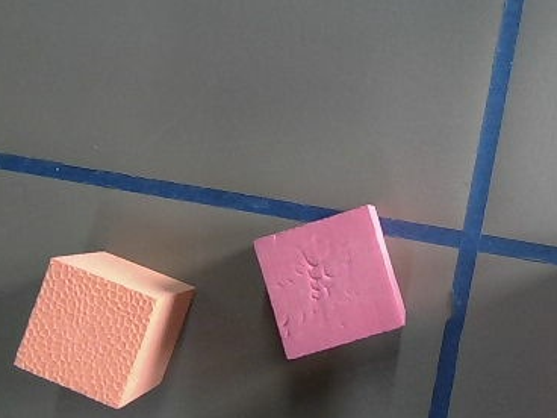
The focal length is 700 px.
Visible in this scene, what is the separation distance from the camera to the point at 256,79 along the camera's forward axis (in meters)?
0.41

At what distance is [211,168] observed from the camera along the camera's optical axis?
41.0 centimetres

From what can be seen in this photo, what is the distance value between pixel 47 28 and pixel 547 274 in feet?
1.06

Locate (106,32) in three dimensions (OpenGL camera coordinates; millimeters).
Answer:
(-101, 104, -424)

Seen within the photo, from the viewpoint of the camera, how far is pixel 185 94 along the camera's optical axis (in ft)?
1.36

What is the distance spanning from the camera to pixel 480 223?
0.38 meters

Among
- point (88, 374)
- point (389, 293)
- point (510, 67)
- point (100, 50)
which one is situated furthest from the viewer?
point (100, 50)

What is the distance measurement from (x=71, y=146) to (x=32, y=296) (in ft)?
0.31

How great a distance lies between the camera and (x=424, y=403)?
0.39 m

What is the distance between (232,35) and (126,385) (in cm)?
20.3

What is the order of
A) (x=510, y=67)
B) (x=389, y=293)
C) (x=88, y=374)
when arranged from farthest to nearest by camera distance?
(x=510, y=67)
(x=88, y=374)
(x=389, y=293)

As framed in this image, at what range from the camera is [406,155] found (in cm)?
39.0

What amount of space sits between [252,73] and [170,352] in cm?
16.8

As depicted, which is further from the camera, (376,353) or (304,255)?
(376,353)

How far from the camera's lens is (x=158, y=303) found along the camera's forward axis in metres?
0.36

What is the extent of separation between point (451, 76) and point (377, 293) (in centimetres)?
13.5

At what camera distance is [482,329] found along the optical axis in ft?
1.25

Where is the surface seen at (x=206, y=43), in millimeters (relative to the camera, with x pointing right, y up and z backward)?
(-41, 96, -412)

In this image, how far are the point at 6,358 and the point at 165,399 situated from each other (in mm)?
102

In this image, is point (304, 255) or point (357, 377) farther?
point (357, 377)

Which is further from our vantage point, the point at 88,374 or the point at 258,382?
the point at 258,382

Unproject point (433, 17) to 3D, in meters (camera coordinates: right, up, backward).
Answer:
(0.087, 0.107, -0.388)

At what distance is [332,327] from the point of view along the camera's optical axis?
1.109 feet
